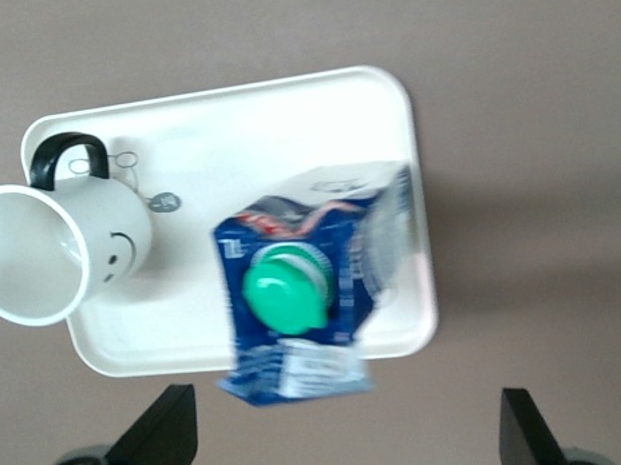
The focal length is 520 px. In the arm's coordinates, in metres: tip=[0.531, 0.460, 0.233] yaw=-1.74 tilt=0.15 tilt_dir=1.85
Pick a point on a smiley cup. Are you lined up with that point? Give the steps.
Smiley cup: pixel (56, 251)
Going straight down, the gripper lands at: (410, 239)
Offset right in the image ≈ -0.274 m
Offset up in the image ≈ -0.010 m
Image right, in the arm's axes = (cos(yaw), sin(yaw)) = (cos(-1.74), sin(-1.74)) = (-0.168, -0.986)
Image up, in the arm's axes = (-sin(yaw), cos(yaw)) = (0.986, -0.168)
Move = offset right * image right + offset up * image up = -0.274 * (-0.168, -0.986) + (-0.010) * (0.986, -0.168) = (0.036, 0.272) m
Target = tip + move = (0.531, 0.460) + (0.036, 0.272) = (0.567, 0.732) m
Distance to move = sqrt(0.036^2 + 0.272^2) = 0.274 m
Lined up (within 0.02 m)? 0.274 >= 0.02, so no
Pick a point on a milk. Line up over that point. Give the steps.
Milk: pixel (297, 291)
Going straight down, the gripper lands at: (410, 239)
Offset right in the image ≈ -0.026 m
Offset up in the image ≈ 0.026 m, ignoring height (the point only appears below the landing spot because of the viewpoint)
Image right, in the arm's axes = (cos(yaw), sin(yaw)) = (cos(-1.74), sin(-1.74)) = (-0.168, -0.986)
Image up, in the arm's axes = (-sin(yaw), cos(yaw)) = (0.986, -0.168)
Move = offset right * image right + offset up * image up = -0.026 * (-0.168, -0.986) + 0.026 * (0.986, -0.168) = (0.030, 0.021) m
Target = tip + move = (0.531, 0.460) + (0.030, 0.021) = (0.561, 0.481) m
Distance to move = sqrt(0.030^2 + 0.021^2) = 0.037 m
Lined up already (within 0.02 m)? 0.037 >= 0.02, so no
